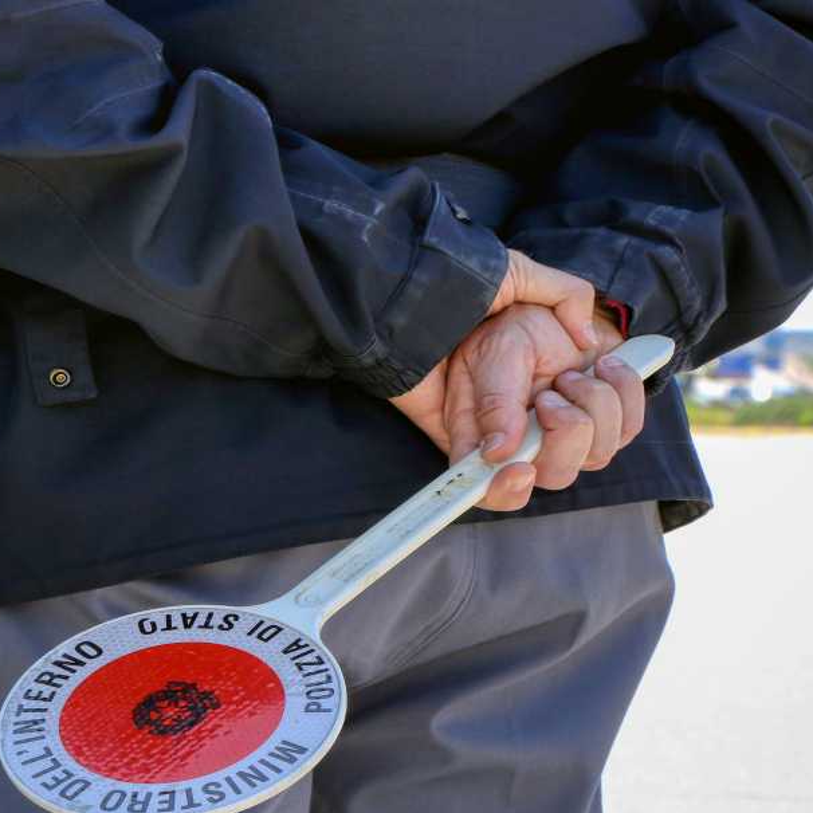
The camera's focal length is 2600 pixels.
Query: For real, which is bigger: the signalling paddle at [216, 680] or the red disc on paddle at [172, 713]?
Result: signalling paddle
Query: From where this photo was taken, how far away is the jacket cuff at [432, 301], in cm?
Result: 123.3
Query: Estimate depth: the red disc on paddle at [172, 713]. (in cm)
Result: 113.4
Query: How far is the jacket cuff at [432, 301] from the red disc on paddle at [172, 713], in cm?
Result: 23.8
